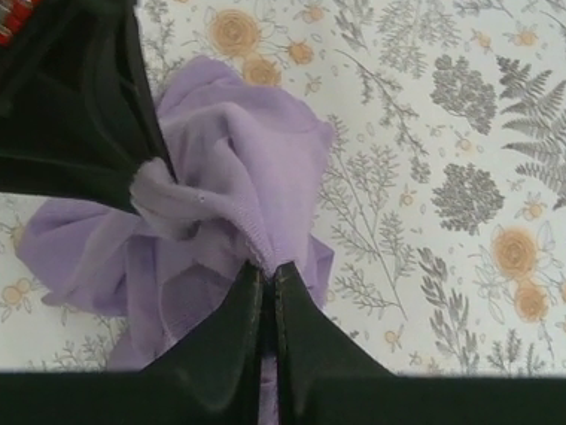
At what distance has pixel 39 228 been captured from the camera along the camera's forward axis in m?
0.390

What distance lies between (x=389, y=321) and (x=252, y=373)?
38.5 centimetres

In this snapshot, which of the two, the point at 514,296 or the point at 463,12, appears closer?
the point at 514,296

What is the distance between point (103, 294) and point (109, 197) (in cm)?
19.2

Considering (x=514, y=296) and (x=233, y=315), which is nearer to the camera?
(x=233, y=315)

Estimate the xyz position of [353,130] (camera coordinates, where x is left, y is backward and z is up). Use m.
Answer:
(-0.056, -0.468, 0.066)

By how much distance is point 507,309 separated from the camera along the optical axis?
0.470 metres

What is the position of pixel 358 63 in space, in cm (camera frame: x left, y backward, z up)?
(-6.2, -47.8, 12.2)

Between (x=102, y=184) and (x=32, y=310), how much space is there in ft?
0.774

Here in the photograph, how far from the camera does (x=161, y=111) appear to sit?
424 mm

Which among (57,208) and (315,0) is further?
(315,0)

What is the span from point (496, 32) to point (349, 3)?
13.6cm

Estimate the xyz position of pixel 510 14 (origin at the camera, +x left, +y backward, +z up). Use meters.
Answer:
(-0.202, -0.516, 0.177)

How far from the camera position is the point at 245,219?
0.133 metres

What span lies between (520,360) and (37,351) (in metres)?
0.362

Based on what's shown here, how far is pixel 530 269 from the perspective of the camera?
1.576 ft

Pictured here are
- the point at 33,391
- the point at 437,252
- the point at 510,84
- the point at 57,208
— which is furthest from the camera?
the point at 510,84

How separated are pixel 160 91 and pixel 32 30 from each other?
0.316 metres

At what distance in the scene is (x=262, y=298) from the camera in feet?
0.395

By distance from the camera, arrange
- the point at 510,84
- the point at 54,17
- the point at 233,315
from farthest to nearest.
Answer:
1. the point at 510,84
2. the point at 54,17
3. the point at 233,315

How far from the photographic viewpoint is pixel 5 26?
0.126 meters

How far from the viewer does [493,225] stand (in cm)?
48.0

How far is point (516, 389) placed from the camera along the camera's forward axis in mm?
34
